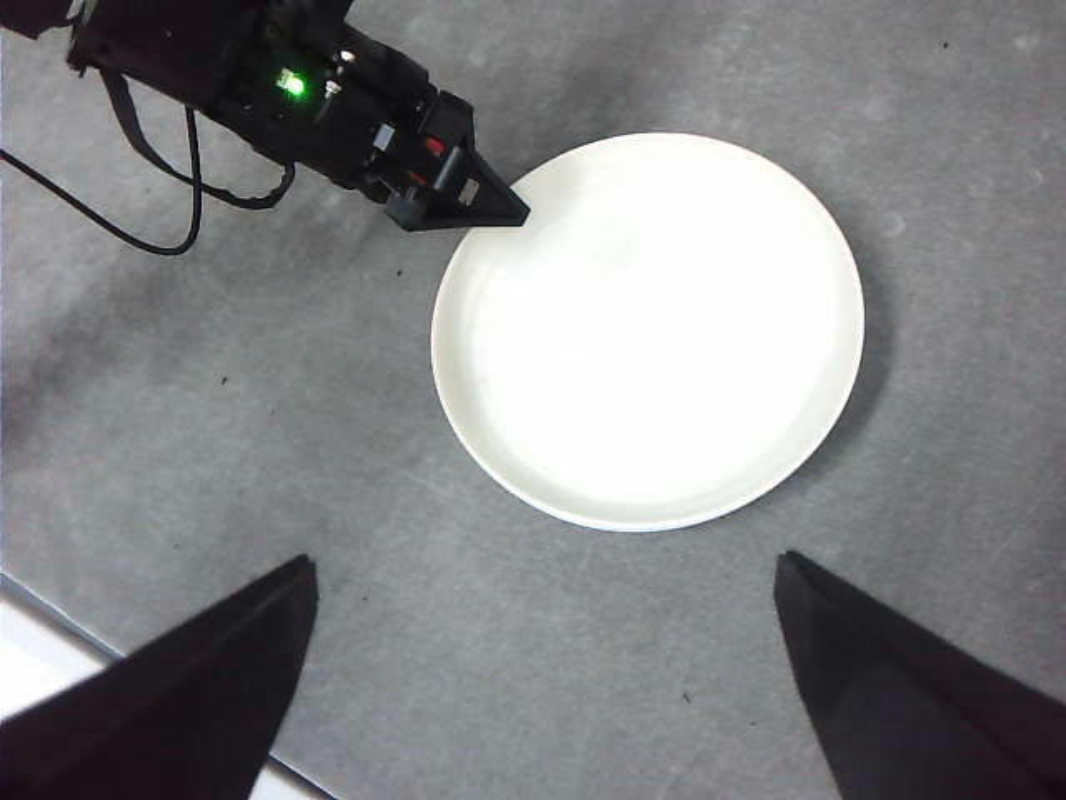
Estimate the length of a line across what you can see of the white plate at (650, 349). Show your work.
True size ≈ 21.2 cm
Edge pixels: (507, 485), (796, 178)
Size in the image = sqrt((796 - 507)^2 + (485 - 178)^2) = 422 px
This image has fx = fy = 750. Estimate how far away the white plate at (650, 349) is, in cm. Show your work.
Depth = focal length * true size / size in the image = 750 * 21.2 / 422 = 37.7 cm
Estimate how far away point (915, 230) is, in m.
0.39
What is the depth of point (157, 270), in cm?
49.4
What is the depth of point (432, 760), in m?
0.34
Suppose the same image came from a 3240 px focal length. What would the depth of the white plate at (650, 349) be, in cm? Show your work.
Depth = focal length * true size / size in the image = 3240 * 21.2 / 422 = 162.8 cm
